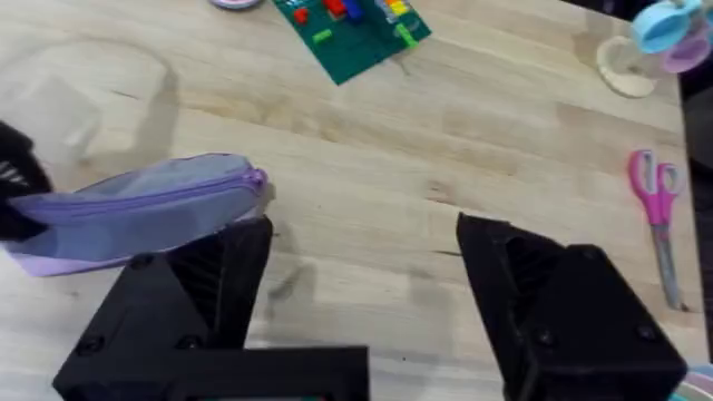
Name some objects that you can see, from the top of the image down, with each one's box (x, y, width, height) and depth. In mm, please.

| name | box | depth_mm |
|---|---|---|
| green building block baseplate | [274, 0, 157, 85] | 513 |
| green toy brick | [395, 23, 23, 25] | 458 |
| clear plastic container | [0, 75, 101, 98] | 421 |
| pink scissors | [628, 150, 60, 162] | 552 |

